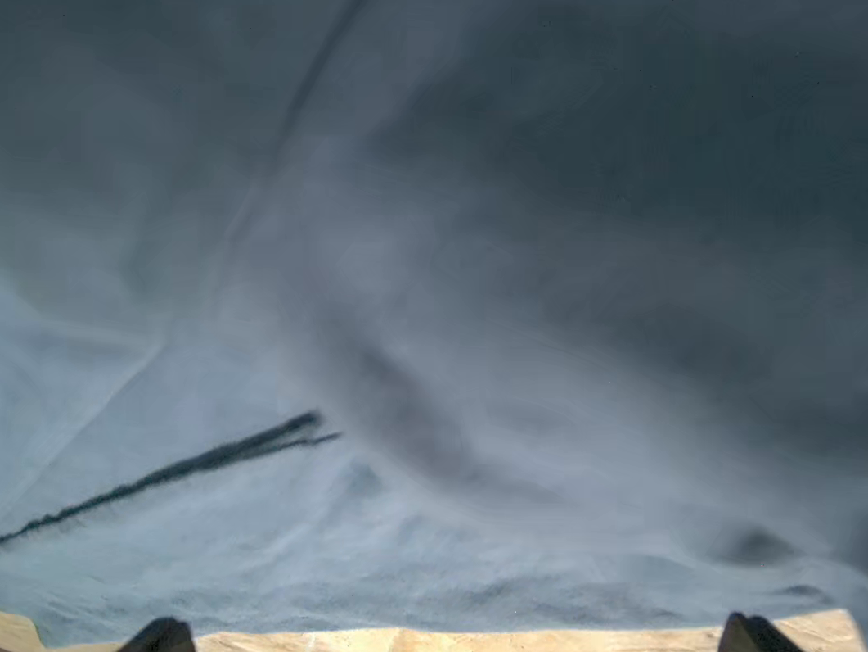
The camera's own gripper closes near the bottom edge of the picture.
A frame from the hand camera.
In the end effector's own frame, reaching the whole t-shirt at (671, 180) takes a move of 1.2 inches right, 2.8 inches up and 0.5 inches forward.
